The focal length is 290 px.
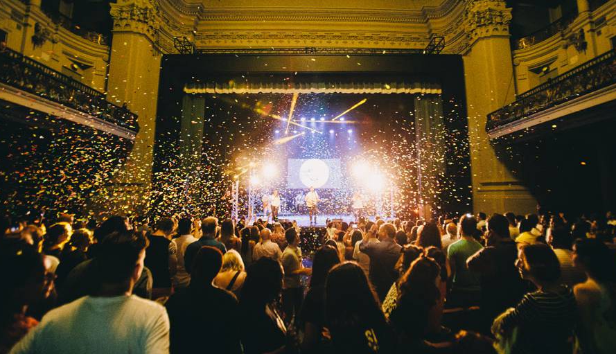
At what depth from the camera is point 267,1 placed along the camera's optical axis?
15.4 metres

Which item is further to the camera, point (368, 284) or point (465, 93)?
point (465, 93)

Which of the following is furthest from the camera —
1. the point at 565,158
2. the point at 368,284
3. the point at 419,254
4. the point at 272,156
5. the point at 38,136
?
the point at 272,156

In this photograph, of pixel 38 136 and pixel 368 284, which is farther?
pixel 38 136

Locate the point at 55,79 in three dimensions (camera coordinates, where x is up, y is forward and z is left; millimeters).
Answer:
(2983, 8912, 7713)

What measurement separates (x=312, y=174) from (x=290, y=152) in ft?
6.65

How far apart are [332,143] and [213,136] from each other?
7.95 meters

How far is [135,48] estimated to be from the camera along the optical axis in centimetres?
1216

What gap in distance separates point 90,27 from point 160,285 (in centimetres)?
1572

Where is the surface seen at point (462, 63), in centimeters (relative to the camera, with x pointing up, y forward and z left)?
(505, 1290, -685)

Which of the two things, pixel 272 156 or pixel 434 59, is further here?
pixel 272 156

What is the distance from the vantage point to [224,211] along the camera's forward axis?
13.4 m

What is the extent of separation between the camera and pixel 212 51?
49.1 ft

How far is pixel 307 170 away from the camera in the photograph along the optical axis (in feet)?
61.6

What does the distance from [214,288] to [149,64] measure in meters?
13.9

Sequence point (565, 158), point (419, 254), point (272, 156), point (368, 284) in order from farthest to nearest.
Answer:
point (272, 156) > point (565, 158) > point (419, 254) > point (368, 284)

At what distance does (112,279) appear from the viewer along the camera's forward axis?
4.37ft

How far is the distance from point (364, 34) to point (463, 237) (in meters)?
14.4

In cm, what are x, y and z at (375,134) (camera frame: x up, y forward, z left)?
(239, 1619, -376)

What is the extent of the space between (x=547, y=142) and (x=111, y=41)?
1860 cm

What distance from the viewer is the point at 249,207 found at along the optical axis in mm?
15230

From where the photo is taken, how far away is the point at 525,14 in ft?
44.8

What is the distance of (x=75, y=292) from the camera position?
2.04 m
